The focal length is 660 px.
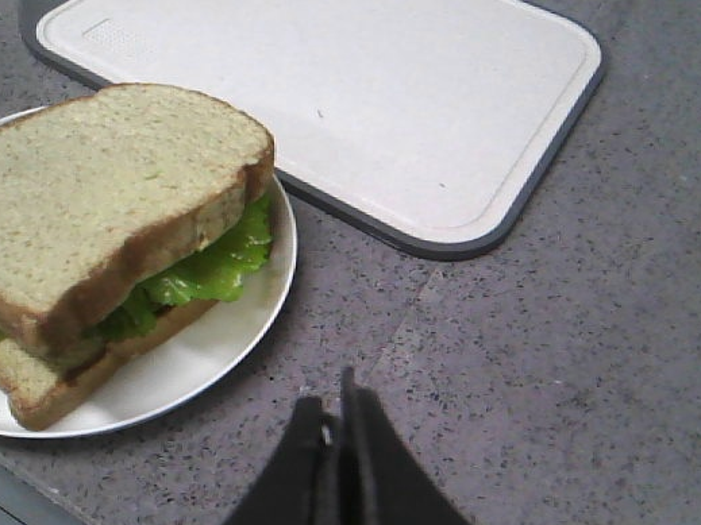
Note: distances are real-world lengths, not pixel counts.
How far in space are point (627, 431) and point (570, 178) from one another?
5.88 inches

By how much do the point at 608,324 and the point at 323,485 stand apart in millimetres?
264

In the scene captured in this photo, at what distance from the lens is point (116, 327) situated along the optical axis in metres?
0.257

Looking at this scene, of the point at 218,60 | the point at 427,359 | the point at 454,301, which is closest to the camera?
the point at 427,359

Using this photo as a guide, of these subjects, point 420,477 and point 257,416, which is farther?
point 257,416

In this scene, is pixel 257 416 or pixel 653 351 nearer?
pixel 257 416

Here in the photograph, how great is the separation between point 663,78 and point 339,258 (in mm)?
269

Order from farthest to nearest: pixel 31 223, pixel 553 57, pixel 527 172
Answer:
1. pixel 553 57
2. pixel 527 172
3. pixel 31 223

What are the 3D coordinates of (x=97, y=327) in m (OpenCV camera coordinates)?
(-0.098, 0.025, 0.257)

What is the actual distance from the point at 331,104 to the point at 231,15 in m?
0.104

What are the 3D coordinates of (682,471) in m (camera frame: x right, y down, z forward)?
(0.135, 0.085, 0.278)

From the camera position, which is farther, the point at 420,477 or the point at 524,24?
the point at 524,24

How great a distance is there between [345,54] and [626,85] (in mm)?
182

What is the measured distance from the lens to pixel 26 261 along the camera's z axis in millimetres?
214

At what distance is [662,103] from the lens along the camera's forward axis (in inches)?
16.95

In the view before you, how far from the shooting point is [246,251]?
0.272m

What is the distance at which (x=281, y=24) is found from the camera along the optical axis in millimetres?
430

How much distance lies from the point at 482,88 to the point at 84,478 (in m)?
0.307

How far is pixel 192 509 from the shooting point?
245mm

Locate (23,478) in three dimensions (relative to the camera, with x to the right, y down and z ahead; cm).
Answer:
(-12.2, 8.0, 24.5)

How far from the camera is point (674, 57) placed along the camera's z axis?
1.521ft

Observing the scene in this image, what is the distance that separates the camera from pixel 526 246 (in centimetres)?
34.4

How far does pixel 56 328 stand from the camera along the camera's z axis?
20.1 cm
